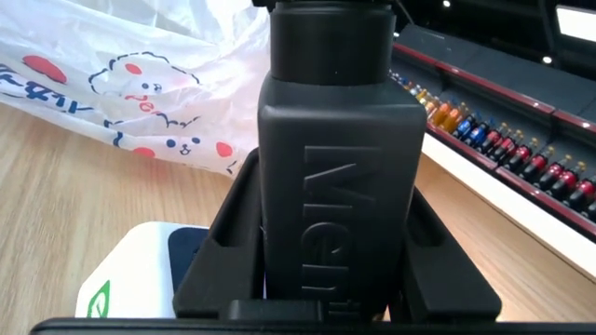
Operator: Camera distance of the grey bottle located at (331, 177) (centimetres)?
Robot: 6.7 cm.
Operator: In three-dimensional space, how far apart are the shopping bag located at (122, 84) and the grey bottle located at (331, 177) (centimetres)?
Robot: 21.4 cm.
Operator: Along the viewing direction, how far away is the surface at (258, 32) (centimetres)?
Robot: 26.3 cm.
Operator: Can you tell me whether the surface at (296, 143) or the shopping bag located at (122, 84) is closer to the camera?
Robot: The surface at (296, 143).
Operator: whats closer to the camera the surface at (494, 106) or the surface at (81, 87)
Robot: The surface at (81, 87).
